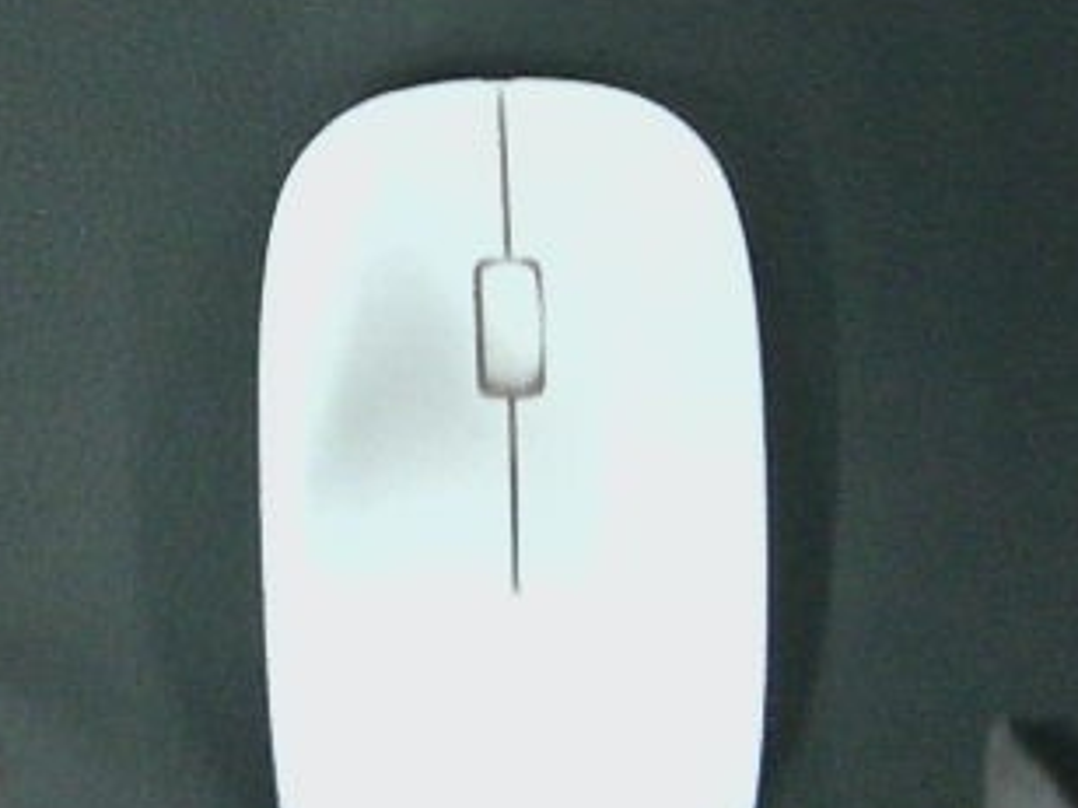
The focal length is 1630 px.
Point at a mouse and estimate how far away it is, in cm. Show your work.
Location: (512, 372)
Edge pixels: (260, 524), (764, 524)
Size in the image = 764 - 260 = 504 px
Physical size: about 5.7 cm
Depth = focal length * physical size / size in the image = 1630 * 5.7 / 504 = 18.4 cm
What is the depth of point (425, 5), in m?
0.20
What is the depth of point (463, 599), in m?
0.18
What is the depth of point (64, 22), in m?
0.20
